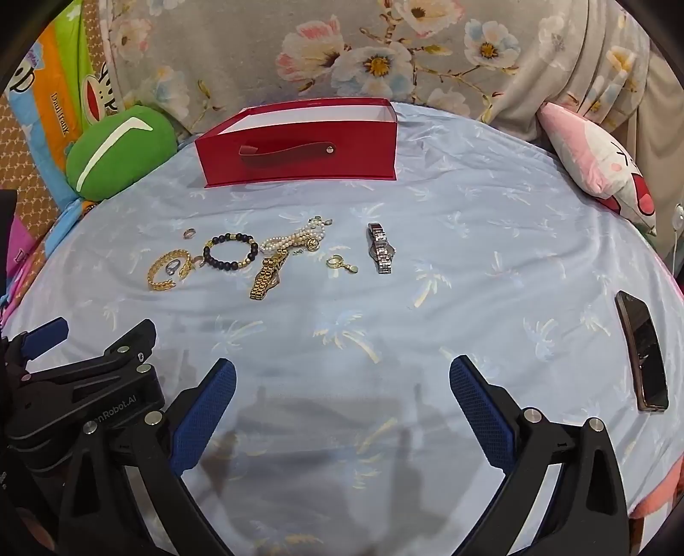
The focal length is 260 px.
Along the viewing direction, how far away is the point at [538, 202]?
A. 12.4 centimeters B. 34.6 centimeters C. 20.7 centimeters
B.
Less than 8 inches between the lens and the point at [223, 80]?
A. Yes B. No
B.
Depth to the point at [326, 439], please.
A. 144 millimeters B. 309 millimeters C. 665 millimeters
A.
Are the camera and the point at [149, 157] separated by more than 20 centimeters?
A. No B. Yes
B.
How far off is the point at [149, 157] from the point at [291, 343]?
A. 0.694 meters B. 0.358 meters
A.
